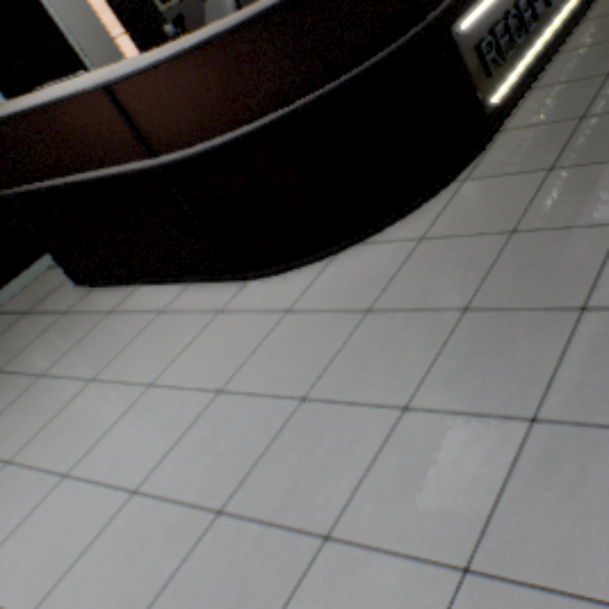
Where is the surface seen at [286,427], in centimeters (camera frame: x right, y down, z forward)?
(-4, 44, 282)

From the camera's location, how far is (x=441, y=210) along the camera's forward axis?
139 inches

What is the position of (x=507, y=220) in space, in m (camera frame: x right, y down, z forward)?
(0.92, -0.38, 3.14)

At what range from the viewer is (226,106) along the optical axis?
3364mm

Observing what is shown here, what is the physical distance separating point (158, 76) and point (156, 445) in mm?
1580

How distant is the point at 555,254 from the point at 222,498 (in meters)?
1.51

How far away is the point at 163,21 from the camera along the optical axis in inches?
235

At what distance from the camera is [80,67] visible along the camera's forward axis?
20.1 ft

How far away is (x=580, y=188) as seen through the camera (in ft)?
9.95

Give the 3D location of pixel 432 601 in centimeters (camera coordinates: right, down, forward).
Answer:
(34, 75, 191)

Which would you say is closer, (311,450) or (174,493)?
(311,450)

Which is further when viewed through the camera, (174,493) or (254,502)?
(174,493)

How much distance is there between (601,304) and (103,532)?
1.95 metres

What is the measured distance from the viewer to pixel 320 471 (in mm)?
2529

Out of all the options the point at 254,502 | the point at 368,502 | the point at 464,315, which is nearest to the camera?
the point at 368,502

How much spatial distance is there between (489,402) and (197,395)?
144 cm

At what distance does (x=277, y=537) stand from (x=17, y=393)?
2401 mm

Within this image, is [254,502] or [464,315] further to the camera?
[464,315]

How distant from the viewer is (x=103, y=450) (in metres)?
3.39

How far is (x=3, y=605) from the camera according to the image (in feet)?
9.51

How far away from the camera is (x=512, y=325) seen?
257 centimetres

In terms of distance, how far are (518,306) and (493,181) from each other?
108 centimetres

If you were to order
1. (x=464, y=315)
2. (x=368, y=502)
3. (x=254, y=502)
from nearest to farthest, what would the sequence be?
(x=368, y=502) → (x=254, y=502) → (x=464, y=315)
